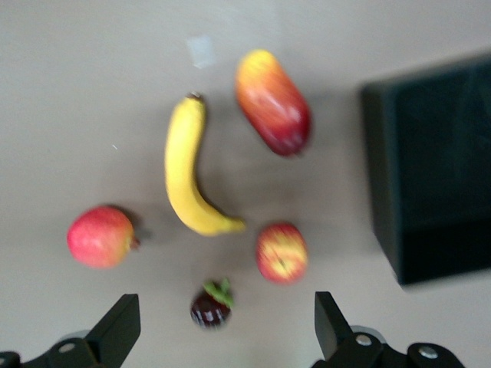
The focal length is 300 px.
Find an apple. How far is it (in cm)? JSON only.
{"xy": [281, 253], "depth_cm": 37.3}
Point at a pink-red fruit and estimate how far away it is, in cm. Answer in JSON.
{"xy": [100, 236], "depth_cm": 36.1}
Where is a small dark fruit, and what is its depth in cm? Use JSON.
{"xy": [211, 307], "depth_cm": 42.9}
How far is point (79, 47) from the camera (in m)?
0.331
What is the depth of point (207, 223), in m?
0.389
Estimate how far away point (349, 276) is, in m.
0.467
